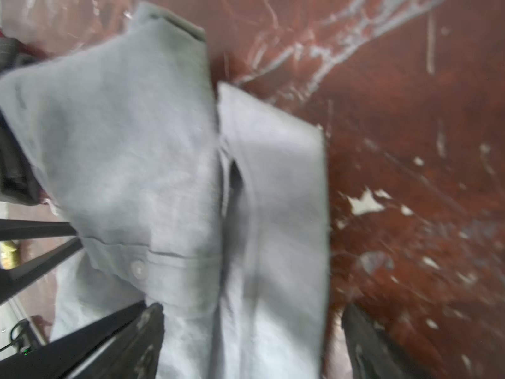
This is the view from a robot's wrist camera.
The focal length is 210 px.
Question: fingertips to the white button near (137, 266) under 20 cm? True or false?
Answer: true

